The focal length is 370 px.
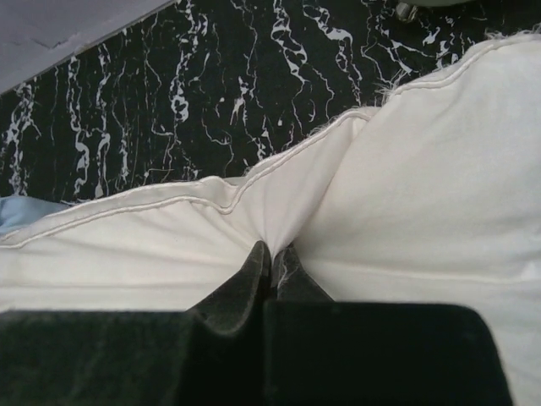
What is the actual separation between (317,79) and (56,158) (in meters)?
0.41

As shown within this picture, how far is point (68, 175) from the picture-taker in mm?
541

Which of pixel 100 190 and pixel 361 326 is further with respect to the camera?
pixel 100 190

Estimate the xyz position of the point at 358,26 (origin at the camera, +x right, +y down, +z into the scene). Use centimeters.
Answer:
(10.0, -19.9, 40.8)

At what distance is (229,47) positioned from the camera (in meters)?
0.48

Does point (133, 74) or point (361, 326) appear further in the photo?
point (133, 74)

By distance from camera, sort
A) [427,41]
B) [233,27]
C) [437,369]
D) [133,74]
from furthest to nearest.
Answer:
[133,74]
[233,27]
[427,41]
[437,369]

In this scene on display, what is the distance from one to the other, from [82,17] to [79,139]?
0.646 feet

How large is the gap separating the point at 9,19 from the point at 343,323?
0.73 meters

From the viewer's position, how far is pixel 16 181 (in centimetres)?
58.5

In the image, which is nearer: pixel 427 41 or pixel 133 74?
pixel 427 41

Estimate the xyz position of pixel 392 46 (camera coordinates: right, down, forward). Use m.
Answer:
(0.131, -0.167, 0.385)

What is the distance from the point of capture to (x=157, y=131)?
49.2 centimetres

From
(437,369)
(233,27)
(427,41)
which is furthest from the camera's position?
(233,27)

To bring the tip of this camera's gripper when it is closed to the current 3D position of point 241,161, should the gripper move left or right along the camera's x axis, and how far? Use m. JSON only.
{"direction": "left", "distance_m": 0.035}

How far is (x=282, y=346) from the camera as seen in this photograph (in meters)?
0.03

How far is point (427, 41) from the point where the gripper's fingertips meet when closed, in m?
0.33

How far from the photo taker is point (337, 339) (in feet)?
0.10

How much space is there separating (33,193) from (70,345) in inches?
24.61

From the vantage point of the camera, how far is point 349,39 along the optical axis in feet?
1.34

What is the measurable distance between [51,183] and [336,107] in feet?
1.40

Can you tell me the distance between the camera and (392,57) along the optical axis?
38.2 centimetres

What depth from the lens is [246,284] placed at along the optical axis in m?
0.10

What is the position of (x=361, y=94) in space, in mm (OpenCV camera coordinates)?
(97, -116, 386)

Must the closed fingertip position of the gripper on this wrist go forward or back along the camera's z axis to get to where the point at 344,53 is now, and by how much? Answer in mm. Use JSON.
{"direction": "forward", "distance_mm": 258}

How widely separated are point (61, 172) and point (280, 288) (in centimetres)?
55.2

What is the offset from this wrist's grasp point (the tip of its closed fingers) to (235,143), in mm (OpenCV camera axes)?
(-42, -89, 288)
